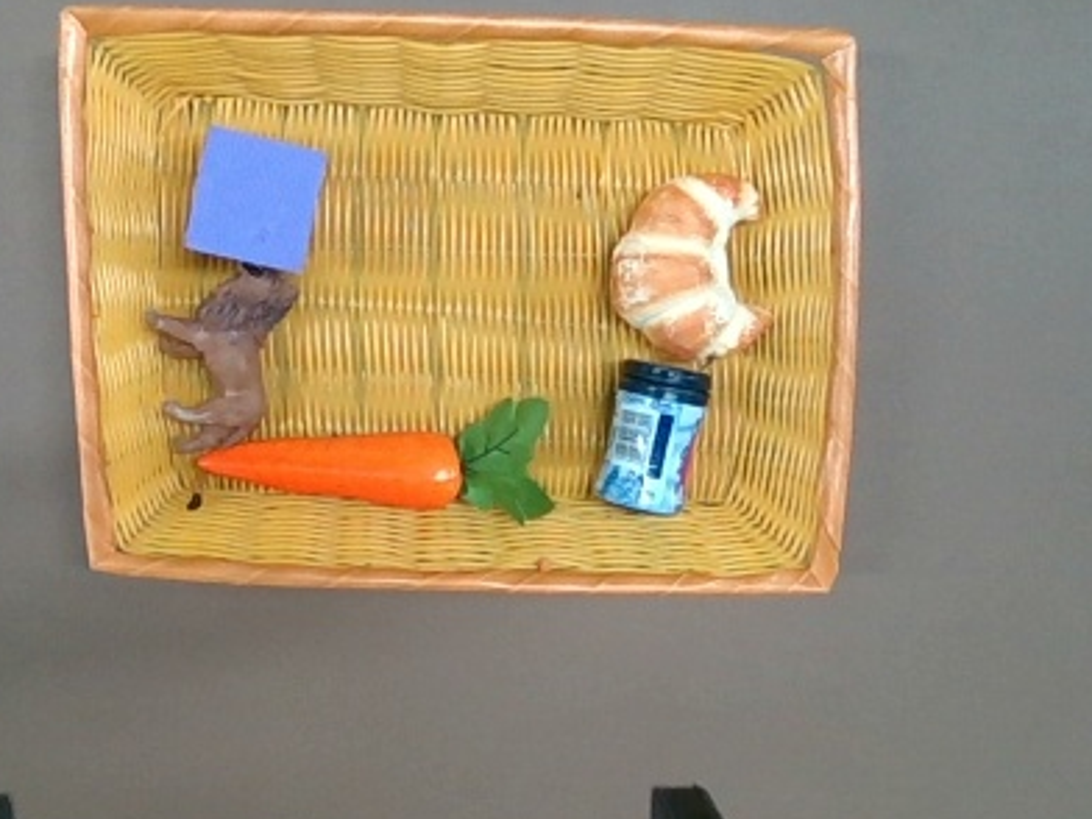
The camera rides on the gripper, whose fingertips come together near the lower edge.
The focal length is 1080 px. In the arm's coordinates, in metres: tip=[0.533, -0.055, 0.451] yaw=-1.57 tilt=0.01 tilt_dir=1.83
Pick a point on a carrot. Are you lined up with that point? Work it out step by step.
Carrot: at (424, 472)
Going straight down, the gripper lands at: (391, 425)
Offset right in the picture ≈ 0.018 m
Offset up in the picture ≈ -0.021 m
Picture right, in the arm's axes = (cos(yaw), sin(yaw)) = (cos(-1.57), sin(-1.57)) = (0.001, -1.000)
Picture up, in the arm's axes = (-sin(yaw), cos(yaw)) = (1.000, 0.001)
Move = offset right · picture right + offset up · picture up = 0.018 · (0.001, -1.000) + (-0.021) · (1.000, 0.001) = (-0.021, -0.018) m
Target = tip + move = (0.533, -0.055) + (-0.021, -0.018) = (0.512, -0.073) m
Distance to move = √((-0.021)² + (-0.018)²) = 0.028 m
Lined up (within 0.02 m)? 0.028 ≥ 0.02, so no
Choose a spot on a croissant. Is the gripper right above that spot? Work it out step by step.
Croissant: at (672, 282)
Going straight down, the gripper lands at: (391, 425)
Offset right in the picture ≈ 0.147 m
Offset up in the picture ≈ 0.079 m
Picture right, in the arm's axes = (cos(yaw), sin(yaw)) = (cos(-1.57), sin(-1.57)) = (0.001, -1.000)
Picture up, in the arm's axes = (-sin(yaw), cos(yaw)) = (1.000, 0.001)
Move = offset right · picture right + offset up · picture up = 0.147 · (0.001, -1.000) + 0.079 · (1.000, 0.001) = (0.079, -0.147) m
Target = tip + move = (0.533, -0.055) + (0.079, -0.147) = (0.612, -0.202) m
Distance to move = √(0.079² + (-0.147)²) = 0.167 m
Lined up (within 0.02 m)? 0.167 ≥ 0.02, so no
